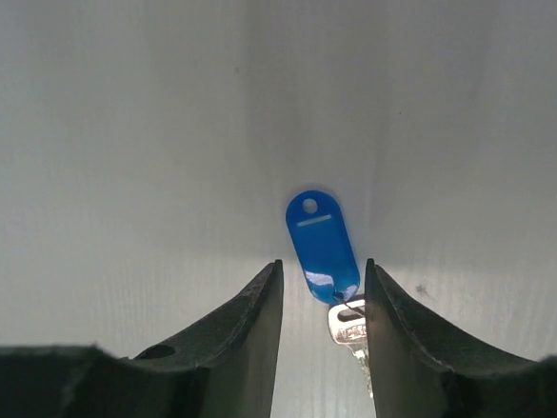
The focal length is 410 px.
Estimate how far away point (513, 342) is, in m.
0.175
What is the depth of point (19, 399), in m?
0.031
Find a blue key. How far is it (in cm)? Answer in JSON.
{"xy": [313, 216], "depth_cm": 16.2}
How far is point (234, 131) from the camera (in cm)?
15.6
